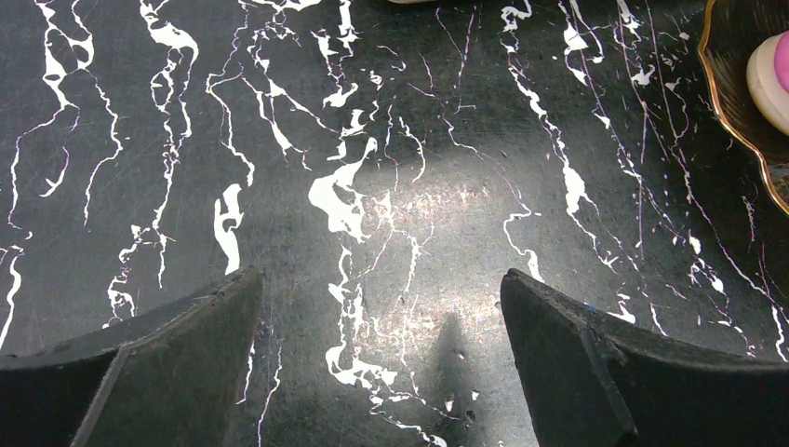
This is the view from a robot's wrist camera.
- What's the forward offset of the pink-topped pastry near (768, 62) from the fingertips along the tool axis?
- 0.130 metres
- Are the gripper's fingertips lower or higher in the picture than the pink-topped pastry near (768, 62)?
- Lower
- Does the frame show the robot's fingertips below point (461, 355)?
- No
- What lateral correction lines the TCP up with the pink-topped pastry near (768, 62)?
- Right by 0.214 metres
